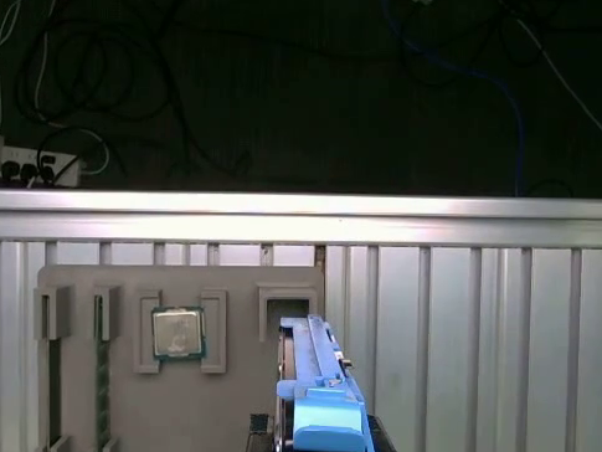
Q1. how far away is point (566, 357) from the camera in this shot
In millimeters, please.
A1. 383mm

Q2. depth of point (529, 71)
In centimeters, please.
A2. 125.2cm

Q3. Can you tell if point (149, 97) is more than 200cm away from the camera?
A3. No

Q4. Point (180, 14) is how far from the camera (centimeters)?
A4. 120.0cm

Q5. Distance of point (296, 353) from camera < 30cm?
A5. Yes

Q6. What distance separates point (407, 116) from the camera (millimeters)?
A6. 1234mm

